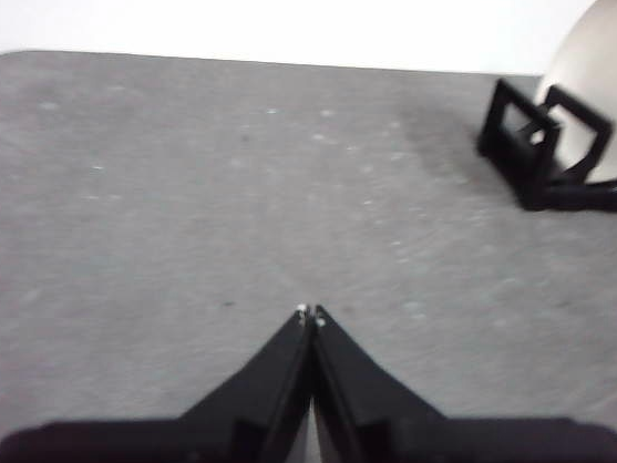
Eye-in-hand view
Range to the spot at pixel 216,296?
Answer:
31.6 cm.
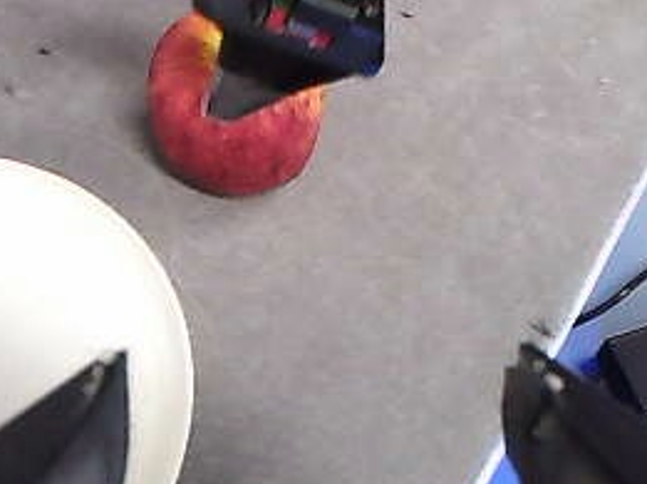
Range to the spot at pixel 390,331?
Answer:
44.7 cm.
